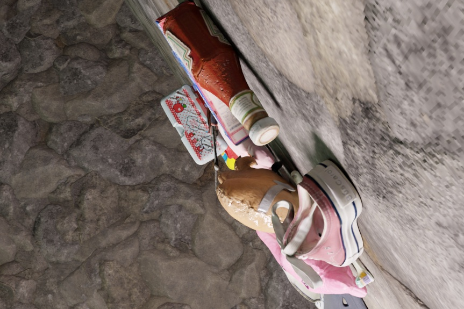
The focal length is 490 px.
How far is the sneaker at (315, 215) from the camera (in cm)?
55.5
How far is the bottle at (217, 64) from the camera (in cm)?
58.2
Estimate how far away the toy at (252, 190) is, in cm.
76.3
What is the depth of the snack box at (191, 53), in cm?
71.3
